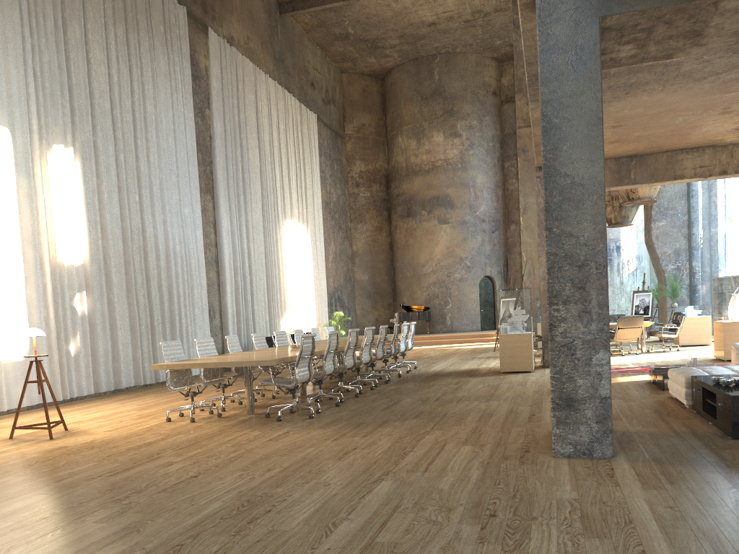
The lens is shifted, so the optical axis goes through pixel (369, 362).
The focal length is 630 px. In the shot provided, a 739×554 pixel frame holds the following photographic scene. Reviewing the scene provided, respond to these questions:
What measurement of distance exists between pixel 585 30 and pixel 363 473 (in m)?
3.67

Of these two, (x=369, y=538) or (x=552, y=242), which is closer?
(x=369, y=538)

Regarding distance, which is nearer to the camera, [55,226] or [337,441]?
[337,441]

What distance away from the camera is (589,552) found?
9.96ft

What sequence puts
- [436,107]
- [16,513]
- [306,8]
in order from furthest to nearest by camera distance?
[436,107]
[306,8]
[16,513]

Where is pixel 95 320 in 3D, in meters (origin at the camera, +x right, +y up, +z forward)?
(-4.98, 0.77, 11.54)

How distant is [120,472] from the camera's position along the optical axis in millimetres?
5326

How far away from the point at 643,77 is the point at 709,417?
167 inches

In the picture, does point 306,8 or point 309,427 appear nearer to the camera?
point 309,427

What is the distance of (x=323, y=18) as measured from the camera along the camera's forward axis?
21.9 meters

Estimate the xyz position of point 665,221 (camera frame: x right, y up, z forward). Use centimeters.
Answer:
(814, 387, 1742)

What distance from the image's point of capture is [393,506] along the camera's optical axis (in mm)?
3936

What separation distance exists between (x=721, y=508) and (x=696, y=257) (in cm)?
2411

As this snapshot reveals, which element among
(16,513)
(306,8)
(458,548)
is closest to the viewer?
(458,548)

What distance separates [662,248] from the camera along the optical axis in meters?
17.5

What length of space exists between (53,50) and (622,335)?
1234cm

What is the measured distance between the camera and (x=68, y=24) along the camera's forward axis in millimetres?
11178

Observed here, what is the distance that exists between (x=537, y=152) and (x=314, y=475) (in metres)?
8.30

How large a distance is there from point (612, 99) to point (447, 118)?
1843cm

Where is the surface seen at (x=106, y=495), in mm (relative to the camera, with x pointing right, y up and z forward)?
(-1916, -966, 4620)

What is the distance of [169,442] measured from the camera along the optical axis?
6611 mm

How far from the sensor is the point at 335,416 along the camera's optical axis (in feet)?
25.3

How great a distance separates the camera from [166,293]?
1382 cm
